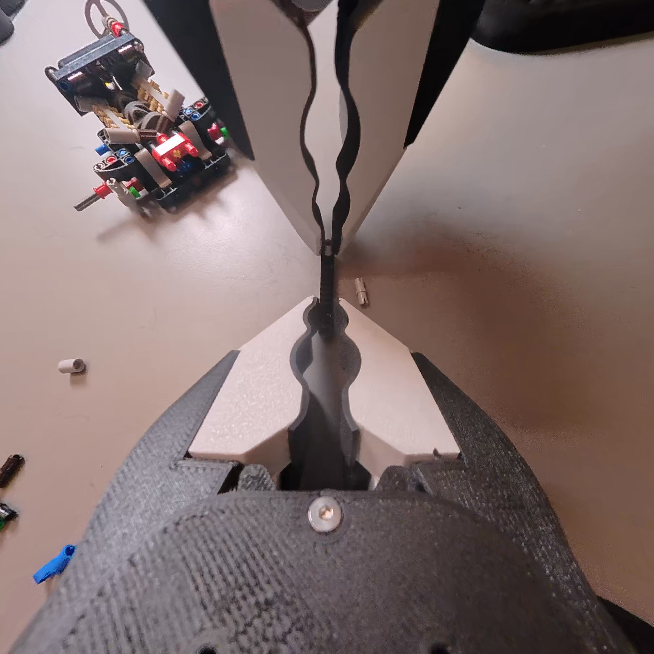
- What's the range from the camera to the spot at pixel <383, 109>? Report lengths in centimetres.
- around 9.6 centimetres
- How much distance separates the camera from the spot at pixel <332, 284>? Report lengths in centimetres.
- around 15.8 centimetres
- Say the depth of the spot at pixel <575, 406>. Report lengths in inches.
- around 5.4 inches
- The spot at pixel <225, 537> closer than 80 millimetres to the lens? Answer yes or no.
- yes
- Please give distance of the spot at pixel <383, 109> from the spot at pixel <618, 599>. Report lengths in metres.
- around 0.215 metres
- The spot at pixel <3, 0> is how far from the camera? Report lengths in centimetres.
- around 25.0 centimetres
